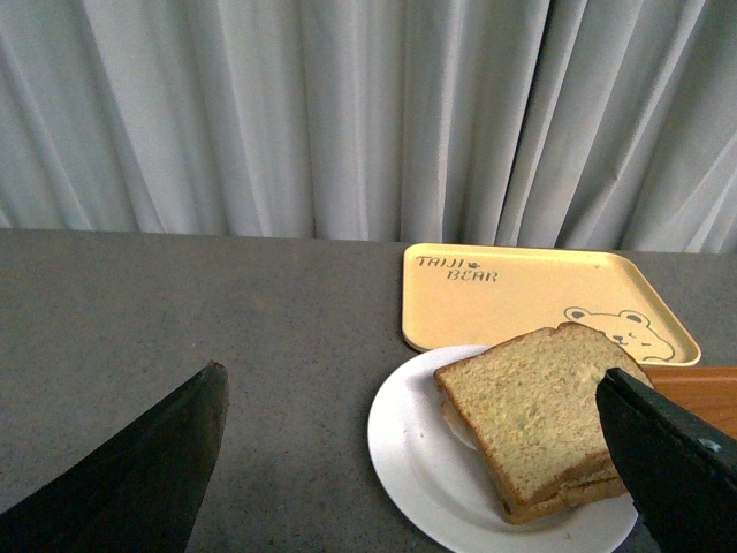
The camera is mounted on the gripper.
Query: I need to know which is nearer the camera, point (681, 378) or point (288, 292).
Result: Point (681, 378) and point (288, 292) differ in depth, and the closer of them is point (681, 378).
Query: I need to know which is nearer the camera, point (86, 196) or point (450, 301).
Result: Point (86, 196) and point (450, 301) differ in depth, and the closer of them is point (450, 301).
Query: Quick one: depth of point (100, 20)? No need to be exact.
Result: The scene depth at point (100, 20) is 52 cm.
Query: What's the camera's distance to point (507, 99)? No need to be exact.
Result: Relative to the camera, point (507, 99) sits at a depth of 56 cm.
Query: In three-dimensional space, how far apart are point (507, 99) and point (522, 274)? No need to be exact.
Result: Point (507, 99) and point (522, 274) sit about 22 cm from each other.
Query: How much distance separates the camera from point (522, 274)? No need to be exact.
Result: From the lens, point (522, 274) is about 61 cm away.
Query: If you stretched a string from point (100, 20) straight to point (450, 301), how long would it be? No need to be exact.
Result: distance from point (100, 20) to point (450, 301) is roughly 52 cm
